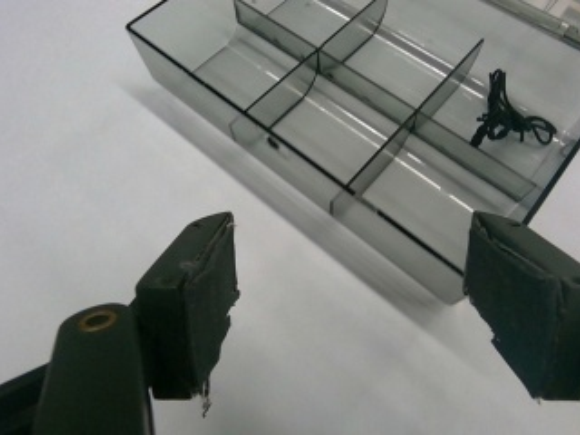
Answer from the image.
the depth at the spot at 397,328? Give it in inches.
~6.3 in
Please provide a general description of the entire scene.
A transparent, smoke-tinted tray divided into compartments rests on a plain white surface, and a bundled black cord lies in one of its compartments. Two dark gripper fingers with worn, ragged padding extend into view from the lower left and the right.
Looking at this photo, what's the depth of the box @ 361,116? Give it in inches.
~7.9 in
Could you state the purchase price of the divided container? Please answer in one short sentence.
The price cannot be determined from the photo.
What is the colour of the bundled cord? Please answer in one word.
Black
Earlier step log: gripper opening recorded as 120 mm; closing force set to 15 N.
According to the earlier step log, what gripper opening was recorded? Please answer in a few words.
120 mm
